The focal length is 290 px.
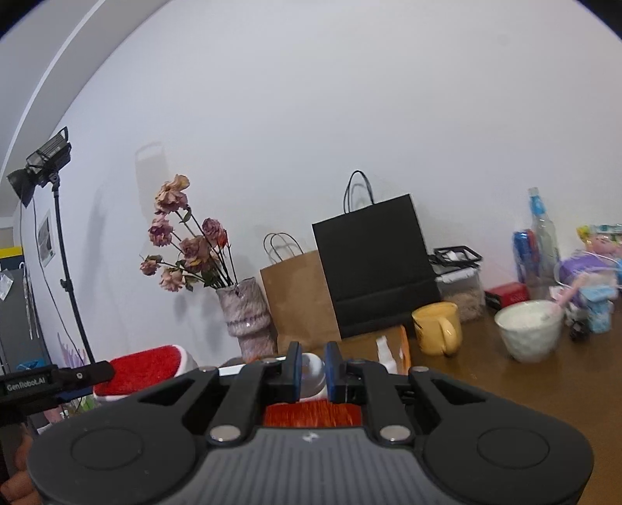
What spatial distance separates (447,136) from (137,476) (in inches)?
32.68

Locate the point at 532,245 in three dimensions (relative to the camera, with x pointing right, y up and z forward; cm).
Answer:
(55.1, 8.6, 56.7)

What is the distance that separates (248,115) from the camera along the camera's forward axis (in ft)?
2.651

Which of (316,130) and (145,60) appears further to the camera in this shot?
(145,60)

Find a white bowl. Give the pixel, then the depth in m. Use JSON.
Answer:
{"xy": [530, 330], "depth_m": 0.321}

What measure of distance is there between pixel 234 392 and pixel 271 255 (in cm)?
79.8

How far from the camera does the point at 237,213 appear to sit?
34.48 inches

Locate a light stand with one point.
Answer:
[58,232]

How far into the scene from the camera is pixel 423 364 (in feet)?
1.612

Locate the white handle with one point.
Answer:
(313, 363)

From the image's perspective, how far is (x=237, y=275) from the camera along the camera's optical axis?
0.912m

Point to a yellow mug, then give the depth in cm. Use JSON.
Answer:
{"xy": [437, 328], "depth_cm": 49.9}

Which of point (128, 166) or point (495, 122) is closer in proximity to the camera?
point (495, 122)

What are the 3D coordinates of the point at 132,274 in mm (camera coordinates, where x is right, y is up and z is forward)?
(-790, 23, 1100)

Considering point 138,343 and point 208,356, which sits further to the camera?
point 138,343

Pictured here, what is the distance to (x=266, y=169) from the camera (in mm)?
820

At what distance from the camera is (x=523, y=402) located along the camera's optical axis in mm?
270

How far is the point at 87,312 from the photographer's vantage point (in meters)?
1.313

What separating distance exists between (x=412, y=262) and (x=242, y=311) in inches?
18.45

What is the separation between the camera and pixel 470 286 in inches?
23.57

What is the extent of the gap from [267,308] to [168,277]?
0.998 ft
